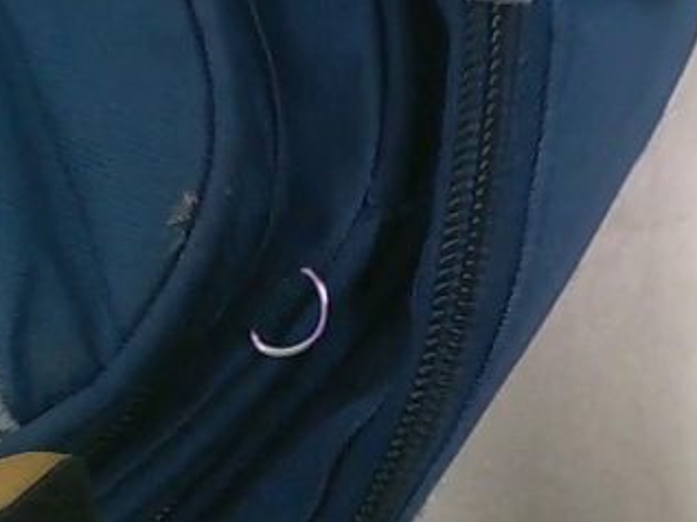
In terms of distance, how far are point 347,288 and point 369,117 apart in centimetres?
2.5

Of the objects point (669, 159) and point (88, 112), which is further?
point (669, 159)

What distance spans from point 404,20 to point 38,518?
79 millimetres

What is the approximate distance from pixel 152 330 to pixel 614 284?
0.275ft

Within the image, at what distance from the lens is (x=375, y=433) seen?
10.9 centimetres

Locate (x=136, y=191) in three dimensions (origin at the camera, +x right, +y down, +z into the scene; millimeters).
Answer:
(-28, -9, 114)

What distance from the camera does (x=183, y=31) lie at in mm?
116

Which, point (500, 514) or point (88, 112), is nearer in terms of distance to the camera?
point (88, 112)

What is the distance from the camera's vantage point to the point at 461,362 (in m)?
0.10

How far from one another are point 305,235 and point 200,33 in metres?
0.03

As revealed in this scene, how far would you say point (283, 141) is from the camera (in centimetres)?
12.4

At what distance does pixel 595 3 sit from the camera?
0.10m

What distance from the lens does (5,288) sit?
0.12m

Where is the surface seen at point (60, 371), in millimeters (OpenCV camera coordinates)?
(-37, 14, 115)

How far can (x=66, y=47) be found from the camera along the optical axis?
120 mm

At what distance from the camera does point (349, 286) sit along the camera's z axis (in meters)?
0.12

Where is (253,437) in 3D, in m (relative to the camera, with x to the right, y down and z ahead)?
(-0.013, 0.024, 0.122)

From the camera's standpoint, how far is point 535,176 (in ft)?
0.32

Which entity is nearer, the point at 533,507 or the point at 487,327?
the point at 487,327

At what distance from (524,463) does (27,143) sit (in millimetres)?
99

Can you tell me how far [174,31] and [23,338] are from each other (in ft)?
0.15
